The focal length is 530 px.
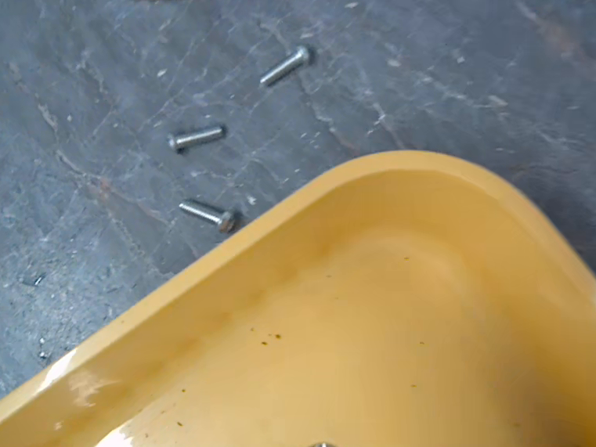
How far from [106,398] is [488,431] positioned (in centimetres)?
14.3

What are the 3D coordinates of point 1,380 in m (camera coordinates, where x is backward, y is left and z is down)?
(-0.223, 0.121, 0.060)

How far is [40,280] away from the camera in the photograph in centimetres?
23.0

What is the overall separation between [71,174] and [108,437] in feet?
0.347

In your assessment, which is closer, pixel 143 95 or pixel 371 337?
pixel 371 337

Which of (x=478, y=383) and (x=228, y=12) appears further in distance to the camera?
(x=228, y=12)

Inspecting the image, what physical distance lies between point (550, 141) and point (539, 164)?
1.1cm

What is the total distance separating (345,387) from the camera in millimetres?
206

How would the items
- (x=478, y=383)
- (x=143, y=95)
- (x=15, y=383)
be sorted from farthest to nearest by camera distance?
(x=143, y=95) > (x=15, y=383) > (x=478, y=383)

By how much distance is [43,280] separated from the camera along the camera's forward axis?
0.755 ft

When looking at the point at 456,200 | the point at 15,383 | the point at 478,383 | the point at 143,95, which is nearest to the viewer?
the point at 456,200

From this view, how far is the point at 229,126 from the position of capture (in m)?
0.236

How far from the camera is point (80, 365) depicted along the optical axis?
0.154 m

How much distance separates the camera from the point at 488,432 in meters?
0.198

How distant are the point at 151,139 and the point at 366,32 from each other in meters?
0.107

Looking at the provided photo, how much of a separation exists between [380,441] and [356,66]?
14.8cm

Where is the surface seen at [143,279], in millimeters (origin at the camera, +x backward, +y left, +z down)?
(-226, 65, 22)

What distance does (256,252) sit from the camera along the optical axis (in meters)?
0.163

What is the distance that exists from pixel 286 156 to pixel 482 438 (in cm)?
13.3

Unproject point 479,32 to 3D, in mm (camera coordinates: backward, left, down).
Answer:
(-234, -82, -80)

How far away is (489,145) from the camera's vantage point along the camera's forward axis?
223 mm

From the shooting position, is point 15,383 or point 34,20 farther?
point 34,20

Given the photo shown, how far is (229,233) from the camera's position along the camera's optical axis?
0.225m
